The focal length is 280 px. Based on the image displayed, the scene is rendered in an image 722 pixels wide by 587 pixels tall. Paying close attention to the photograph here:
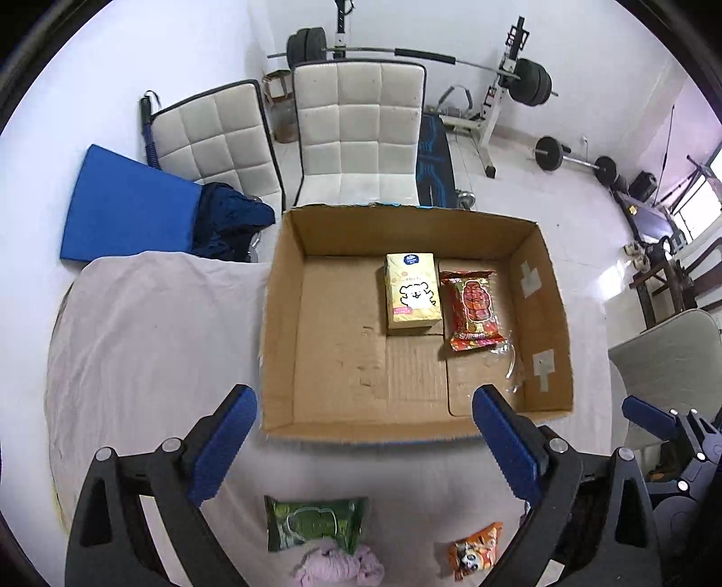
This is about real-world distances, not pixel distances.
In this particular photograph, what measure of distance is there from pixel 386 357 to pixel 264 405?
6.73 inches

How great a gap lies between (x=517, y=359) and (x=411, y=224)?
239mm

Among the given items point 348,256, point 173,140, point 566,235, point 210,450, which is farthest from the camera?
point 566,235

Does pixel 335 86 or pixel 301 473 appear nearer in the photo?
pixel 301 473

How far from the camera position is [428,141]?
1323 mm

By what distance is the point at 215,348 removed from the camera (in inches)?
13.66

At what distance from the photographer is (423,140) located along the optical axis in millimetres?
1325

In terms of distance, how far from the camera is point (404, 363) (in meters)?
0.35

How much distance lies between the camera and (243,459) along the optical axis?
0.961 ft

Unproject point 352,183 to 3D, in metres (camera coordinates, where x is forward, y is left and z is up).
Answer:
(0.878, 0.036, 0.409)

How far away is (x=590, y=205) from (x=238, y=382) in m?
2.41

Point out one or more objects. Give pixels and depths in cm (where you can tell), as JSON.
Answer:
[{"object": "cloth-covered table", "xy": [149, 339], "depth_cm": 34.3}, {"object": "blue mat", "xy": [127, 212]}, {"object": "green packet", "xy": [314, 524], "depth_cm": 26.0}, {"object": "orange snack bag", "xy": [474, 549]}, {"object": "yellow tissue pack", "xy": [412, 292], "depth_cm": 33.5}, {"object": "open cardboard box", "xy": [280, 325], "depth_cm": 29.5}]

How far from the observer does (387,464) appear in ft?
0.99

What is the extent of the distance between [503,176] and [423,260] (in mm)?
1628

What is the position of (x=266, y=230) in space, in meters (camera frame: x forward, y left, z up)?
(0.802, 0.301, 0.230)

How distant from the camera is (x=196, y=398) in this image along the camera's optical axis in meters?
0.32

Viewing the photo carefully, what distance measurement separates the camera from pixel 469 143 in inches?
64.49

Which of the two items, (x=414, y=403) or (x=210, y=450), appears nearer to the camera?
(x=210, y=450)
